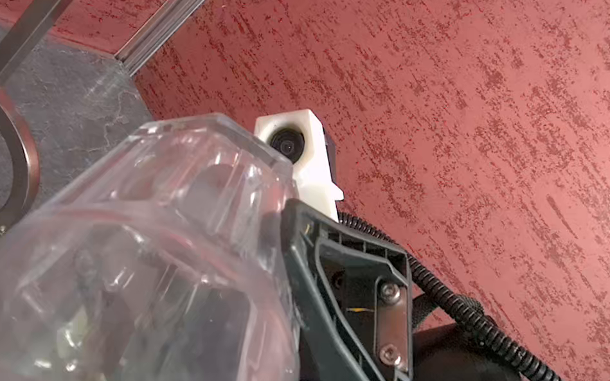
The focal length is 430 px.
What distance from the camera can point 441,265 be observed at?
0.680m

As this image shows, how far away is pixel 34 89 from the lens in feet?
1.733

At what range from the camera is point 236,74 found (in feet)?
2.480

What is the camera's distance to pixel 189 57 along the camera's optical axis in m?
0.781

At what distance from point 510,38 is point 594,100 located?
0.438 ft

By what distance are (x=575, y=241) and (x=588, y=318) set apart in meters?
0.100

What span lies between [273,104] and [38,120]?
36.1 cm

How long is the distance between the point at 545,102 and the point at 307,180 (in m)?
0.537

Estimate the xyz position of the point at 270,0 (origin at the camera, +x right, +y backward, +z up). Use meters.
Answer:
(-0.061, -0.729, 0.302)

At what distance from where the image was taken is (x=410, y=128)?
0.678 m

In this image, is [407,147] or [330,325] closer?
[330,325]

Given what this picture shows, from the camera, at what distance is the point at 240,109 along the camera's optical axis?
29.85 inches

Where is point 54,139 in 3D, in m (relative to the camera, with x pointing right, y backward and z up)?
(-0.312, -0.513, 0.059)

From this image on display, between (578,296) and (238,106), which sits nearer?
(578,296)

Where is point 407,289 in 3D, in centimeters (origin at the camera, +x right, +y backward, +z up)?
(3.7, -16.6, -3.4)

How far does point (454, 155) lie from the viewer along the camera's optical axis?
0.663 meters

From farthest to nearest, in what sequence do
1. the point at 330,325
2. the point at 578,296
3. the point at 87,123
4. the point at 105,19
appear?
the point at 105,19 > the point at 578,296 > the point at 87,123 > the point at 330,325

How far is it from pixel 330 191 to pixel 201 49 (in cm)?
63.6

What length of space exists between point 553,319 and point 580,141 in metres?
0.234

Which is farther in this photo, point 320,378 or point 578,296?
point 578,296

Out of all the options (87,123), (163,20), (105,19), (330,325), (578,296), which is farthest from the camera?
(163,20)

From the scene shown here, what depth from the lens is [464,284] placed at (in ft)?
2.205

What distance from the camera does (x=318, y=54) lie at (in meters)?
0.712
